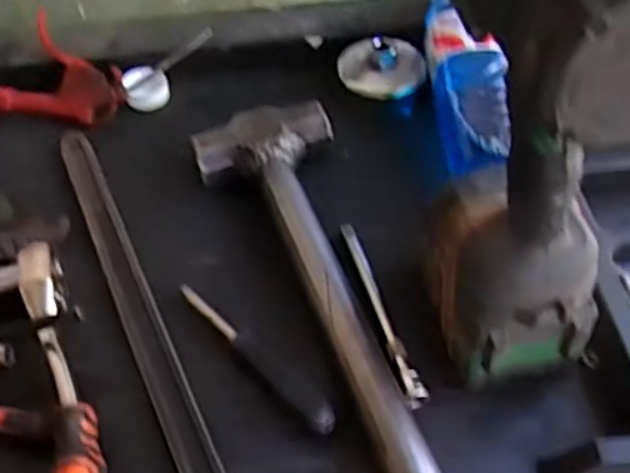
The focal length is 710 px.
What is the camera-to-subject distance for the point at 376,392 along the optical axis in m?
0.42

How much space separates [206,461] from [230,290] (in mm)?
132

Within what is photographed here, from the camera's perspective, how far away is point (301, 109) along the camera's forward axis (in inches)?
22.05

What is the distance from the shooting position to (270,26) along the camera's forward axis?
64.7cm

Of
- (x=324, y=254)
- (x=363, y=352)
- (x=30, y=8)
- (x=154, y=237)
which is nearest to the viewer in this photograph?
(x=363, y=352)

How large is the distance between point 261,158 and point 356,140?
0.10 meters

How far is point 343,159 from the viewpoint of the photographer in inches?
23.38

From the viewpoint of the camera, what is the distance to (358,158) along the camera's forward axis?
1.946ft

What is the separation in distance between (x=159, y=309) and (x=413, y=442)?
19.8 centimetres

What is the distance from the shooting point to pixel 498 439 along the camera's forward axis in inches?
17.05

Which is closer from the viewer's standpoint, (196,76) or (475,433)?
(475,433)

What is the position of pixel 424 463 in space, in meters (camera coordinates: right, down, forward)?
(0.061, 0.126, 0.396)

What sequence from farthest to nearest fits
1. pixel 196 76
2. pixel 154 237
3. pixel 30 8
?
pixel 30 8 > pixel 196 76 > pixel 154 237

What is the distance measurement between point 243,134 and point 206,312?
0.15m

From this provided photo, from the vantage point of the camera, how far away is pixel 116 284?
505 millimetres

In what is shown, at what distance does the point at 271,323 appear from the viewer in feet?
1.62

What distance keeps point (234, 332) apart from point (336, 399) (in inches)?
3.26

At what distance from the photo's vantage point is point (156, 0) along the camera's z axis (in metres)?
1.09

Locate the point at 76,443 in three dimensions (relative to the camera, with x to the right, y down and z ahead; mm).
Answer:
(-139, 120, 410)

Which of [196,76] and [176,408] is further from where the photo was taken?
[196,76]

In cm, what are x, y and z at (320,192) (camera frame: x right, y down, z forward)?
(0.5, -3.6, 57.7)

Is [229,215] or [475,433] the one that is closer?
[475,433]

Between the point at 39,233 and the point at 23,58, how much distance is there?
19.4 cm
